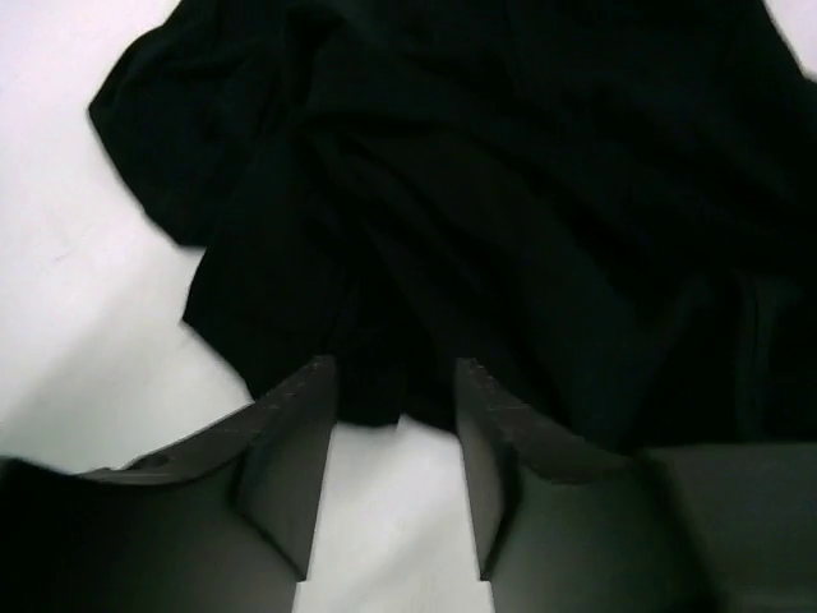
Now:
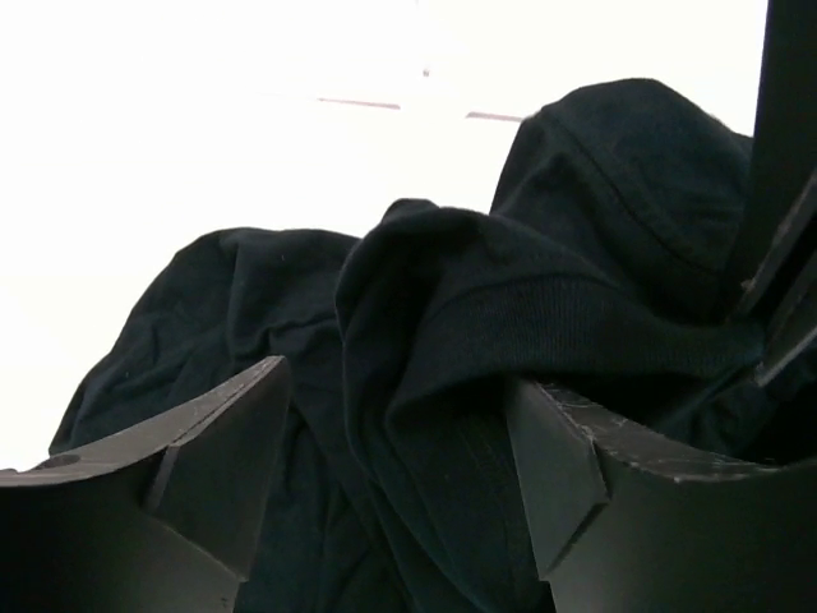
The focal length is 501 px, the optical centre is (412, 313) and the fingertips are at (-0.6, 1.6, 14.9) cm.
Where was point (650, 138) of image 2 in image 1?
out of view
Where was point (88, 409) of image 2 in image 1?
[135, 76]
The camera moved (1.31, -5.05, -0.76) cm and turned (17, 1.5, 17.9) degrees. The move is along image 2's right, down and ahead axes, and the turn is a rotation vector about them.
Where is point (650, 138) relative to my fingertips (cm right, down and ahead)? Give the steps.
Match in image 1: out of view, so can't triangulate
Depth by eye ≈ 14.1 cm
Right of the camera = (x - centre x) * depth / focal length = (650 - 412) * 14.1 / 501 = 6.7 cm
Down from the camera = (y - centre y) * depth / focal length = (138 - 313) * 14.1 / 501 = -4.9 cm
From the fingertips = (right, down, depth) - fingertips = (6.7, -4.9, 14.1) - (-0.6, 1.6, 14.9) = (7.3, -6.5, -0.8) cm
Is that point where the fingertips would close? no
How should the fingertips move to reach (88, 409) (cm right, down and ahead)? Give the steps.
Match in image 1: (135, 76)
Lens distortion: small
Without the rotation = (135, 76) rotated by (-17, -1.5, -17.9) degrees = (102, 326)
Disparity in y = 326 - 409 = -83 px
Pixels from centre = 326 - 313 = 13 px
Depth = (focal length * move down - pixels from centre * move ahead) / disparity = (501 * (-5.05) - 13 * (-0.76)) / (-83) = (-2530.05 - (-9.88)) / (-83) = -2520.17 / (-83) = 30.4 cm
Right of the camera ≈ -19.9 cm
Down from the camera ≈ 5.9 cm
From the fingertips = (right, down, depth) - fingertips = (-19.9, 5.9, 30.4) - (-0.6, 1.6, 14.9) = (-19.3, 4.3, 15.5) cm
Is that point where the fingertips would close? no
